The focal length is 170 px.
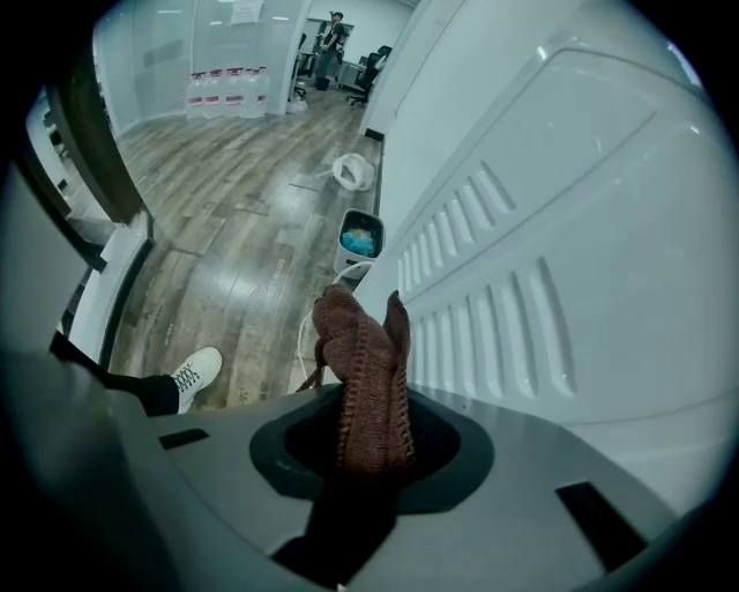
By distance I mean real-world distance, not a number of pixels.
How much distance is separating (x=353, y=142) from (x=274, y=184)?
106.3 cm

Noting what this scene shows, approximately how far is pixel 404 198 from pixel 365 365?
0.658 meters

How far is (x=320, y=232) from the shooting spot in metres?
0.830

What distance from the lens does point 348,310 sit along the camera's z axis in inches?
4.25

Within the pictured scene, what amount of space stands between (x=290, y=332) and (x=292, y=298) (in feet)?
0.446

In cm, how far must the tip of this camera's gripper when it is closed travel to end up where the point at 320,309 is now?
5.4

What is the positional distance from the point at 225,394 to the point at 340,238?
0.699 meters

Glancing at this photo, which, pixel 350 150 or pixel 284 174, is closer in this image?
pixel 284 174

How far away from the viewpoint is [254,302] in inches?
23.83

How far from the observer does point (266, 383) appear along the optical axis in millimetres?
523

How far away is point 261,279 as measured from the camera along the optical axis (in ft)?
2.119

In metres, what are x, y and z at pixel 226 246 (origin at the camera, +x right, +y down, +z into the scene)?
(-0.651, -0.229, 0.630)

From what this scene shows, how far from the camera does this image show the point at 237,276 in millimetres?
609

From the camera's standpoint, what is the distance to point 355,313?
10.7 cm

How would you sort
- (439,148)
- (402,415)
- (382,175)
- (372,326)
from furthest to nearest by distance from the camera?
(382,175), (439,148), (372,326), (402,415)

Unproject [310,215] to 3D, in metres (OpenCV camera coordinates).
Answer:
(-0.333, -0.438, 0.849)

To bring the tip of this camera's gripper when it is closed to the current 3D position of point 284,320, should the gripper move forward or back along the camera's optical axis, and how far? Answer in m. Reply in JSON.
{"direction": "forward", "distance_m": 0.520}

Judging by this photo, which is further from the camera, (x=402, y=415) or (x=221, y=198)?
(x=221, y=198)

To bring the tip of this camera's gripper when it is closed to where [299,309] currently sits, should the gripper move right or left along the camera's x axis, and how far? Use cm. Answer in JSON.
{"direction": "left", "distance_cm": 28.4}

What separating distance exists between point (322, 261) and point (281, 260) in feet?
0.608

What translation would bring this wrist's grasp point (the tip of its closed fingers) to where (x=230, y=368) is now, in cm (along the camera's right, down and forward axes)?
(-49.5, 19.4, 38.4)

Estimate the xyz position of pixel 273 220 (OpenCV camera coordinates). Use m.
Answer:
(-0.497, -0.388, 0.760)

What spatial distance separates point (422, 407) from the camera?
0.071 m

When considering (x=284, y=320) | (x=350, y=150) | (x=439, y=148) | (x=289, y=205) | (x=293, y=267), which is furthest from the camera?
(x=350, y=150)

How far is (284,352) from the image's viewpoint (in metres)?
0.587

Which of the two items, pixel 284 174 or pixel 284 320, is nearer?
pixel 284 320

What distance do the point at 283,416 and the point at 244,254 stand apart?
82.5 centimetres
